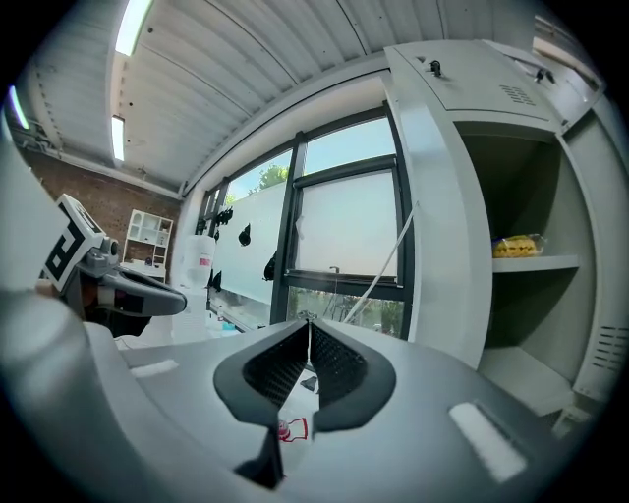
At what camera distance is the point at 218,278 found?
1846mm

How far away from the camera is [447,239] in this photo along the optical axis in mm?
392

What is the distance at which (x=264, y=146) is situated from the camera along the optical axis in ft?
5.288

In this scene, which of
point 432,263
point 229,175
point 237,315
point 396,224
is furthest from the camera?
point 229,175

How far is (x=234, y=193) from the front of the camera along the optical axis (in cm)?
210.3

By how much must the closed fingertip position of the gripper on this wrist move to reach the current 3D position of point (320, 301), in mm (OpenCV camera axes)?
(65, 322, 897)

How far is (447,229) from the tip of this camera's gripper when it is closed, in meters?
0.551

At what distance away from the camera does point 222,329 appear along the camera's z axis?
1.327 meters

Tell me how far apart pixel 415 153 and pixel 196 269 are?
5.139ft

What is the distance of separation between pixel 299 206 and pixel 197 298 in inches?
44.58

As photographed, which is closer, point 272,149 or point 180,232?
point 272,149

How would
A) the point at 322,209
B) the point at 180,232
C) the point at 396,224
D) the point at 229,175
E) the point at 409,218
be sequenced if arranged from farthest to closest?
the point at 180,232
the point at 229,175
the point at 322,209
the point at 396,224
the point at 409,218

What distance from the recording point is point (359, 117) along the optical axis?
42.11 inches

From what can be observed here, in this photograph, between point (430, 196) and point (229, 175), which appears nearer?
point (430, 196)

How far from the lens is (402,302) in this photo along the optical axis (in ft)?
2.402

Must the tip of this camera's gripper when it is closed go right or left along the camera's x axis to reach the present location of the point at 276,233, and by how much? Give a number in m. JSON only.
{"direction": "left", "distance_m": 0.324}

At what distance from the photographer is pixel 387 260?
53.9 cm

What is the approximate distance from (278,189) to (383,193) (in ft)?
3.358

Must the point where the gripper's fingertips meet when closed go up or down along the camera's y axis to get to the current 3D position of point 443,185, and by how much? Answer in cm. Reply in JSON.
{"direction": "up", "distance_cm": 27.4}

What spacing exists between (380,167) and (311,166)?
0.666 meters

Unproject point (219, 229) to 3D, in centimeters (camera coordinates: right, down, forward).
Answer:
(-144.6, -28.3, 208.8)

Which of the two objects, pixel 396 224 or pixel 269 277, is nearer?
pixel 396 224

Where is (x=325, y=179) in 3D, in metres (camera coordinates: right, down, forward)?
(0.105, -0.545, 1.122)

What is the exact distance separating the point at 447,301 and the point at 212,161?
312.0cm

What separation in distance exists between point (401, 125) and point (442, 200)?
0.435m

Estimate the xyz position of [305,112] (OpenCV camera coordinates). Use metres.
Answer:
(-0.071, -1.287, 1.126)

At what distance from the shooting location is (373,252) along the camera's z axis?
0.869 metres
